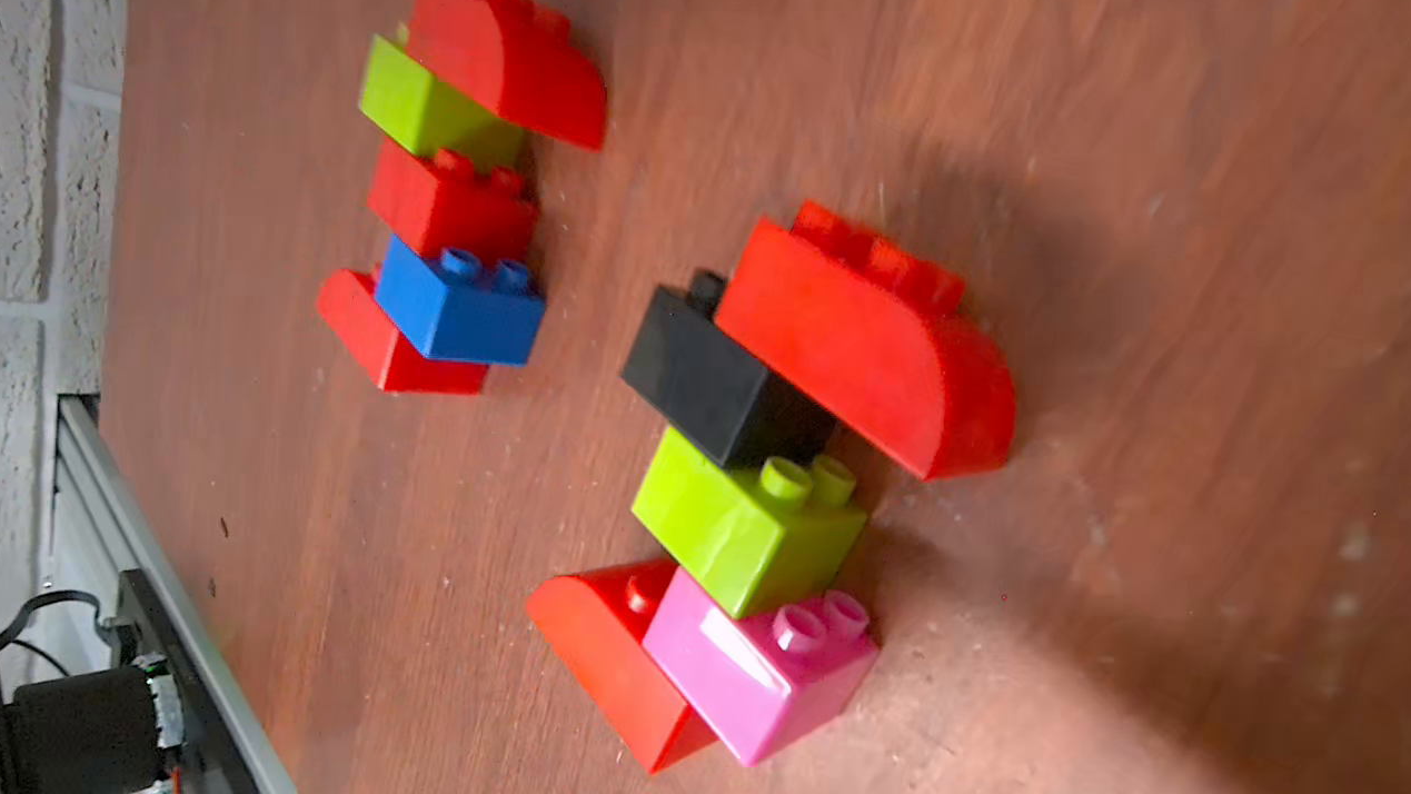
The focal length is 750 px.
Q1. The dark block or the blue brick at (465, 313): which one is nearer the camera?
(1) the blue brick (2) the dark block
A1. (2) the dark block

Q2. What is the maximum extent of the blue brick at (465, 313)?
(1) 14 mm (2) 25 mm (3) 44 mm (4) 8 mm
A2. (3) 44 mm

